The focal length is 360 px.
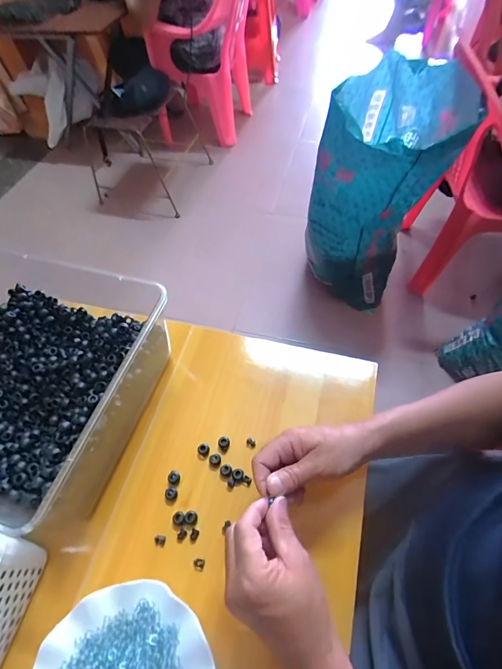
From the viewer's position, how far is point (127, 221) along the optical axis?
1.53 metres

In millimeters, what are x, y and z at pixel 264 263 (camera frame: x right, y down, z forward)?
(64, -330, 1665)

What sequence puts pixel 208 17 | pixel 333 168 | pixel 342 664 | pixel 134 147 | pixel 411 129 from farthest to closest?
1. pixel 134 147
2. pixel 208 17
3. pixel 411 129
4. pixel 333 168
5. pixel 342 664

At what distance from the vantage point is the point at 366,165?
2.517 ft

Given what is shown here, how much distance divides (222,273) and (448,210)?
98.4cm

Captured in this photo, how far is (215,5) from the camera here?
4.570ft

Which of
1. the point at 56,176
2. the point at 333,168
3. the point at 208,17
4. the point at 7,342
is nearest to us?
the point at 7,342

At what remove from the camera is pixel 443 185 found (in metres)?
1.28

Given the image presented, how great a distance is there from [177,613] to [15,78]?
2.18 metres

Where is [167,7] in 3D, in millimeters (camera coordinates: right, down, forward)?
(-309, -1213, 1326)

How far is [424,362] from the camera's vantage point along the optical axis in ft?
3.38

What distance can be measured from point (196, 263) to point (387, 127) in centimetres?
101.7

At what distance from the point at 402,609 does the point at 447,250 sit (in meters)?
0.97

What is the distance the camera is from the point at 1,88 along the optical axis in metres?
1.69

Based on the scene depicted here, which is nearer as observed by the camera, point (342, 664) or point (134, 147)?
point (342, 664)

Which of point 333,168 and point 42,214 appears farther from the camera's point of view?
point 42,214

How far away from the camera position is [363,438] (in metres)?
0.38

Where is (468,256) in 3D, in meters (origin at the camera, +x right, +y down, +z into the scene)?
(0.881, -0.318, 1.454)

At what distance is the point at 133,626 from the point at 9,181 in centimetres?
202.0

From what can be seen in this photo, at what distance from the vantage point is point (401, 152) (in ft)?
2.29

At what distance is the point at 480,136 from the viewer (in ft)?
2.71

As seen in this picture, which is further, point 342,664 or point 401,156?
point 401,156

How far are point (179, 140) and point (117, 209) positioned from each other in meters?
0.45
